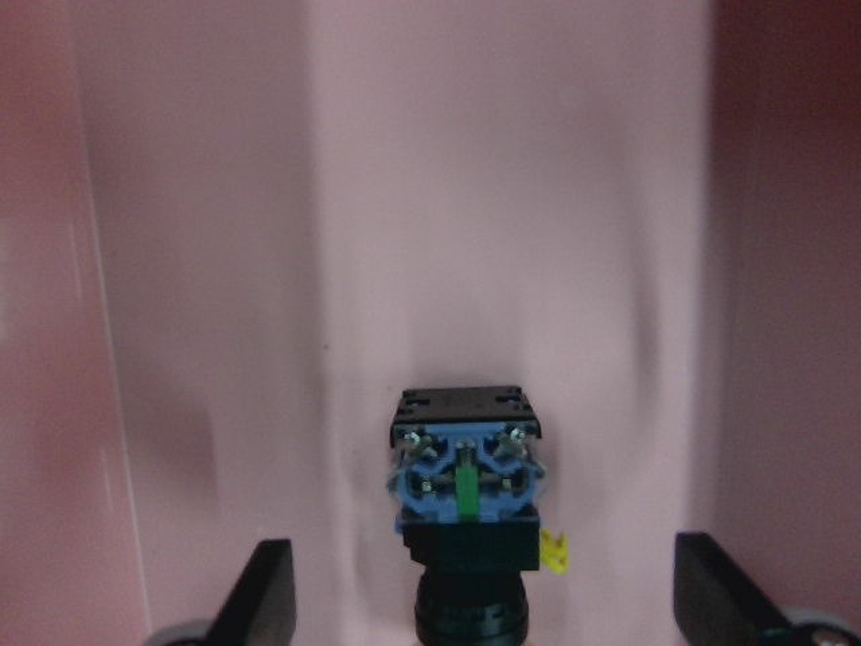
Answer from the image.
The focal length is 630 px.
1. how much do we translate the arm in the plane at right angles to the fingers to target the button at [466, 498]
0.4 cm left, 1.9 cm up.
